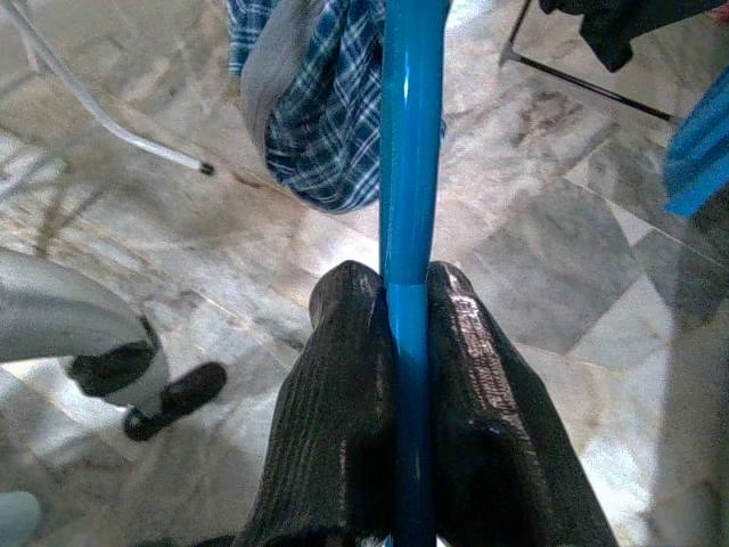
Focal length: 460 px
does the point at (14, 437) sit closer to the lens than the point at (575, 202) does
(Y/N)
Y
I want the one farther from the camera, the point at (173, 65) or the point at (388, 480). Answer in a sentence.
Between the point at (388, 480) and the point at (173, 65), the one that lies farther from the camera is the point at (173, 65).
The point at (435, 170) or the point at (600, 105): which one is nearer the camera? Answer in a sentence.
Of the two, the point at (435, 170) and the point at (600, 105), the one nearest the camera is the point at (435, 170).
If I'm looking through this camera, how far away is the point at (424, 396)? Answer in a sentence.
The range from the camera to the point at (424, 396) is 0.070 m.
